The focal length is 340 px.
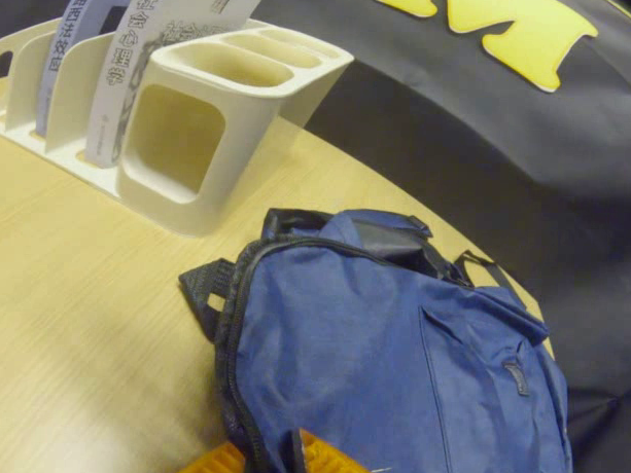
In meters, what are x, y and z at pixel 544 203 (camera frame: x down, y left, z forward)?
(-0.102, -0.425, 0.532)

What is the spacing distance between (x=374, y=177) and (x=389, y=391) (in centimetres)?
49.1

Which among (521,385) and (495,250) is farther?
(495,250)

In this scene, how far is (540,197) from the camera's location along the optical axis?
53.0cm

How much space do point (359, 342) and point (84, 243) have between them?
8.88 inches

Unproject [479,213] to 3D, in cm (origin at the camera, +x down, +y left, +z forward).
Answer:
(-6.8, -31.6, 61.0)

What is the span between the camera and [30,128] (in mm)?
288

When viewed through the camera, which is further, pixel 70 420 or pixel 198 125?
pixel 198 125

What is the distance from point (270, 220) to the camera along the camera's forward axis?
0.277m

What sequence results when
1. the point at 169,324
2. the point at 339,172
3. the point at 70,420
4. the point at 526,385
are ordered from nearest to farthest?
1. the point at 70,420
2. the point at 169,324
3. the point at 526,385
4. the point at 339,172

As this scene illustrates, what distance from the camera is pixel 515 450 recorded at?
7.73 inches

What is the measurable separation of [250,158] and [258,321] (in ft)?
0.474

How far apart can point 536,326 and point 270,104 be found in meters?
0.377

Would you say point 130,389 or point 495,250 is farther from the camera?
point 495,250

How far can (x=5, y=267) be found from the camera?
0.171 meters

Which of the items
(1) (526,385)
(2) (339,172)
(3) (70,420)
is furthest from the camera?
(2) (339,172)

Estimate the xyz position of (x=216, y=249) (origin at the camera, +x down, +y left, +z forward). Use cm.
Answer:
(1.0, 8.4, 28.4)

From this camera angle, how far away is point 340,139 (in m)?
0.642

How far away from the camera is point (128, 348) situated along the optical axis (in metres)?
0.179

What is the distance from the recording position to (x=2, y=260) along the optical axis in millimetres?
173

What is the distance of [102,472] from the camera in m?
0.111

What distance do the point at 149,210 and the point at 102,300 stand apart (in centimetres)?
11.0

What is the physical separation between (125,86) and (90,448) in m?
0.316
